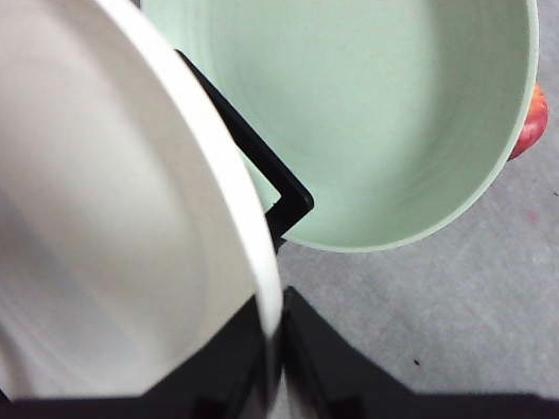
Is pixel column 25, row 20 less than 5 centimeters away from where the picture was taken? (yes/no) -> No.
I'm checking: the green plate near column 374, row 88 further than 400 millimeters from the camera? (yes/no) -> No.
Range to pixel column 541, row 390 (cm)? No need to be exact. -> Close to 32 centimeters.
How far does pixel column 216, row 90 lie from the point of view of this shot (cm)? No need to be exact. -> Somewhere near 25 centimeters.
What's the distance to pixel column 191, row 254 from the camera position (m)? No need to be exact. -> 0.13 meters or so.
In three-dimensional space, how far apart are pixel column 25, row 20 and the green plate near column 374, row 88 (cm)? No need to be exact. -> It's about 14 centimeters.
